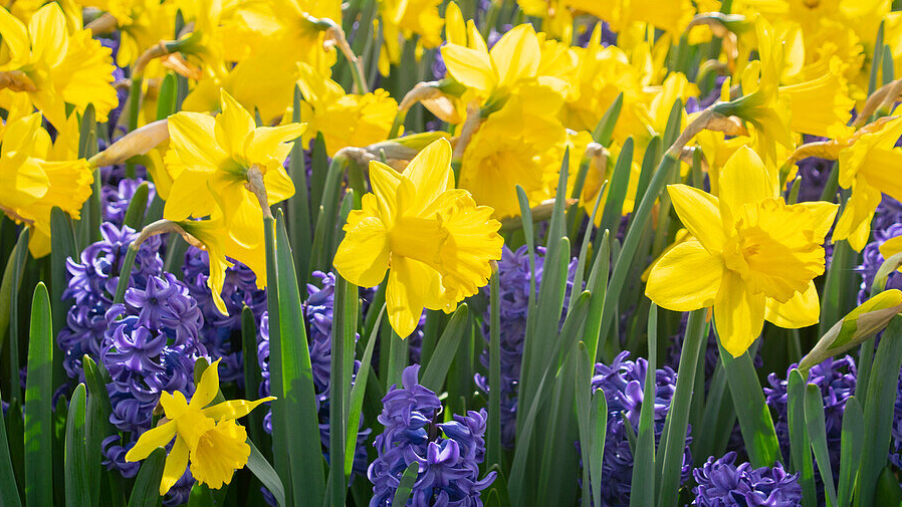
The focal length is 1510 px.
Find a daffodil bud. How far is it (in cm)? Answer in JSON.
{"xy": [858, 325], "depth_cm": 79.6}
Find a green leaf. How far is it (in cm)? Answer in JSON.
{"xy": [294, 388], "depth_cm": 80.9}
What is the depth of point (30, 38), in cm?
101.1
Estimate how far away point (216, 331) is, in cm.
98.3
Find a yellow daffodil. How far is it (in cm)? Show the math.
Position in the image: (743, 255)
Endpoints: (721, 343), (765, 169)
Apparent size = √((765 − 721)² + (343 − 169)²) = 179 px
Real size ≈ 8.7 cm
Distance from the camera = focal length × real size / apparent size = 1510 × 8.7 / 179 = 73.4 cm
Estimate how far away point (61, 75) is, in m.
1.018
